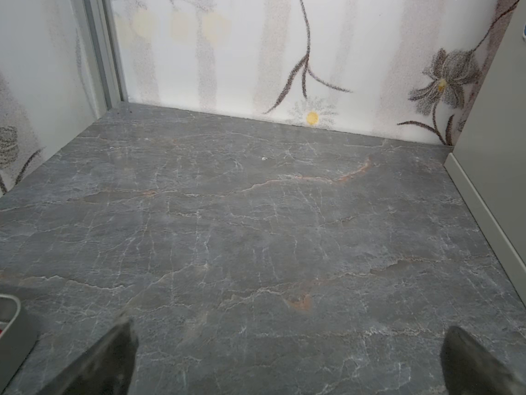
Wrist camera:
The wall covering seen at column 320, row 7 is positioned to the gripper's right.
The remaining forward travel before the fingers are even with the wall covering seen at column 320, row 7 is forty centimetres.
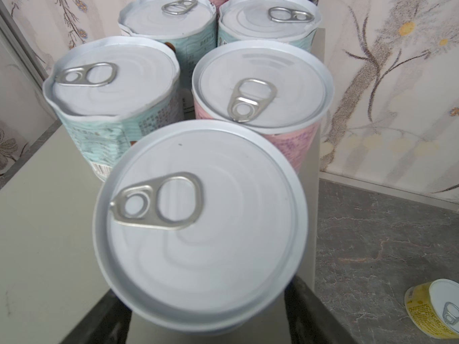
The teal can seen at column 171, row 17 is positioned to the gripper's left.
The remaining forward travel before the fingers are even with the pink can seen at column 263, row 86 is seven centimetres.
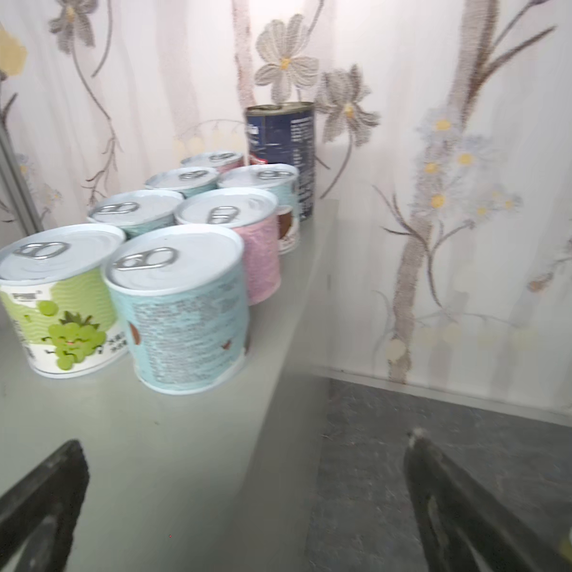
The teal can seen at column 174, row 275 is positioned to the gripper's left.
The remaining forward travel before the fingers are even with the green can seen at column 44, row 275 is nine centimetres.
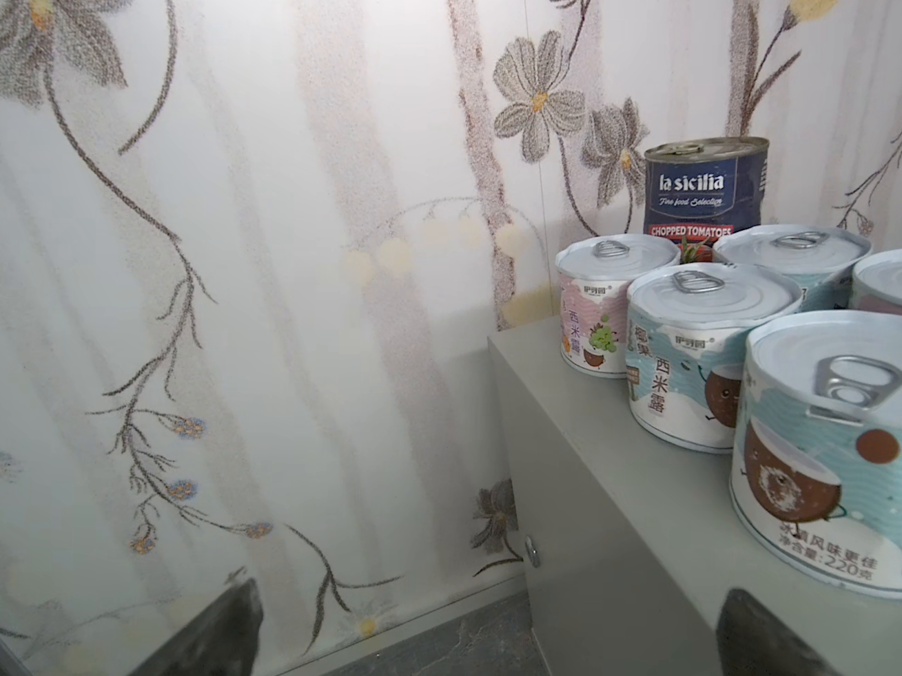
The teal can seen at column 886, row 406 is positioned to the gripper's right.
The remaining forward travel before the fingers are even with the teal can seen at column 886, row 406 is five centimetres.
